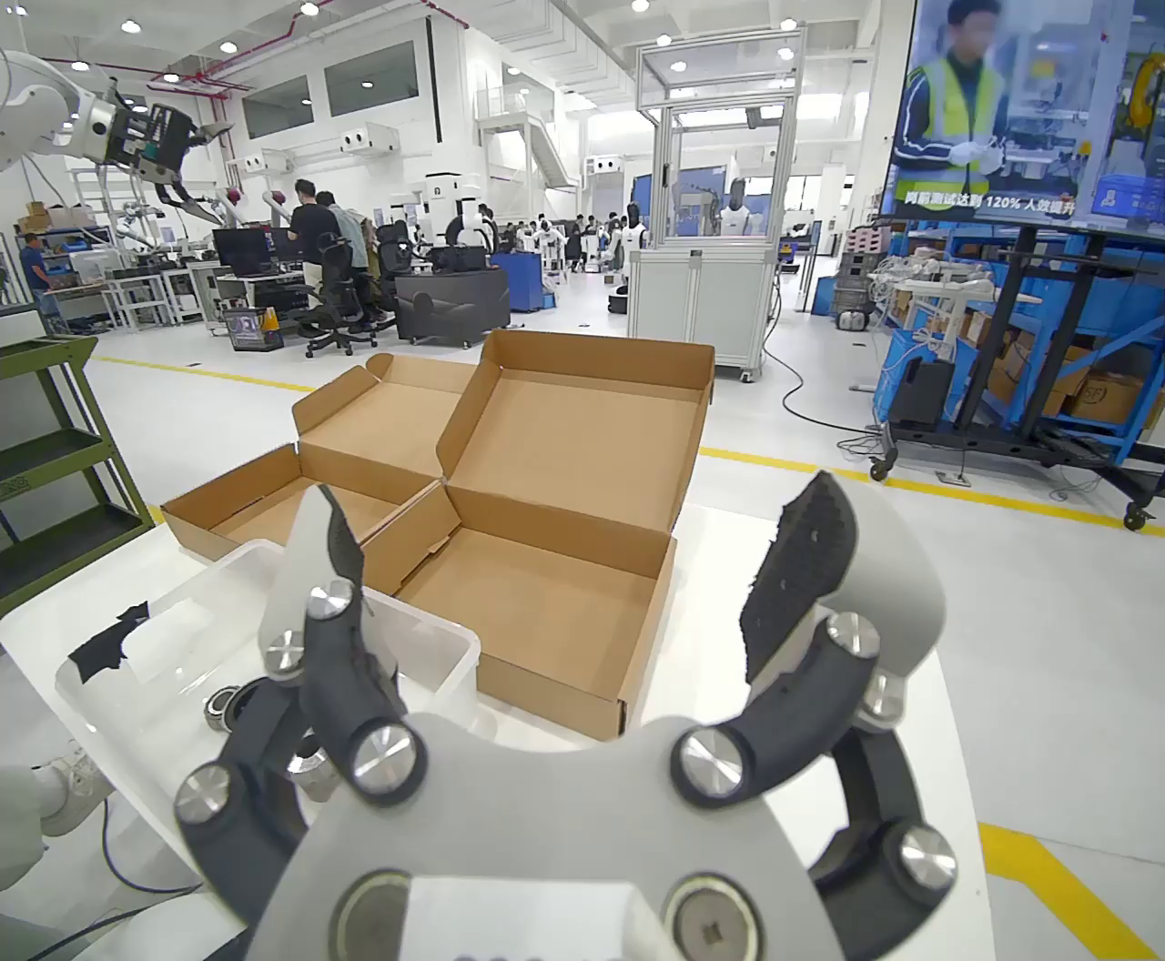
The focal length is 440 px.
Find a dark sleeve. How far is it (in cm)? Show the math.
Position in the image: (916, 151)
Opposite edges: (919, 169), (926, 77)
Span in the image = √((926 - 919)² + (169 - 77)²) = 92 px
Physical span ≈ 30.6 cm
Depth = focal length · physical span / span in the image = 440 · 30.6 / 92 = 146.3 cm
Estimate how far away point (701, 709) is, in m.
0.382
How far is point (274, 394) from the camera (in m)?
2.819
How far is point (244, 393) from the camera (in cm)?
285.8
